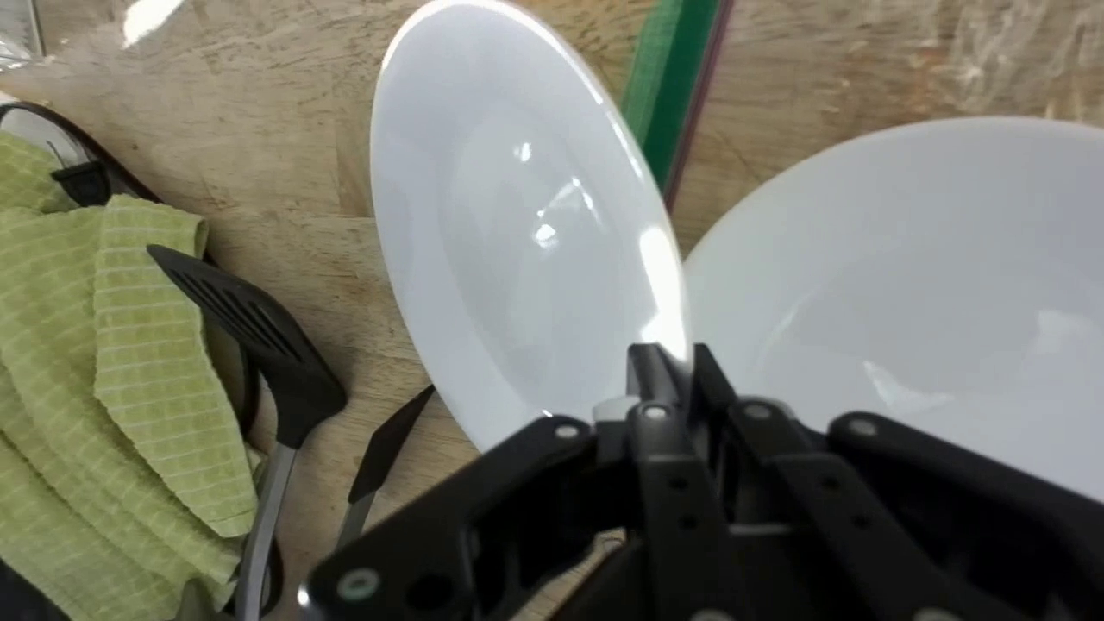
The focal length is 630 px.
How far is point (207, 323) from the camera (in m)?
0.341
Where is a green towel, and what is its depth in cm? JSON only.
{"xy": [128, 371], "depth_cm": 32.0}
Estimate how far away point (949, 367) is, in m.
0.174
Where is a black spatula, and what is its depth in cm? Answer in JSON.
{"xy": [276, 345], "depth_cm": 29.5}
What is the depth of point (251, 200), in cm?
31.6
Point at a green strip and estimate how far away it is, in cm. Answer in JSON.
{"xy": [678, 95], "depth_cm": 20.2}
